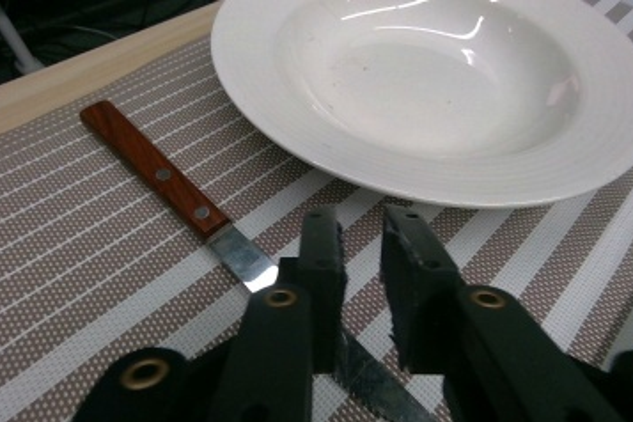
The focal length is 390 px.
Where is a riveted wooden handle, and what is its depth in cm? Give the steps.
Location: (103, 117)
Opposite edges: (143, 178), (164, 156)
Size in pixels = sqrt((164 - 143)^2 + (178 - 156)^2) = 30 px
True size: about 1.3 cm
Depth = focal length * true size / size in pixels = 390 * 1.3 / 30 = 16.9 cm
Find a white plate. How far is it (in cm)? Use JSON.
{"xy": [463, 101], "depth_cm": 20.5}
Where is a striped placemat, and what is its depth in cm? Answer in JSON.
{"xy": [89, 281], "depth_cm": 14.3}
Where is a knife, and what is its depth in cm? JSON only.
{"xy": [360, 376], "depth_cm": 13.0}
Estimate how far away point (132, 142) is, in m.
0.17
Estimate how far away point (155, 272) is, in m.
0.15
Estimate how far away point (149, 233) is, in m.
0.16
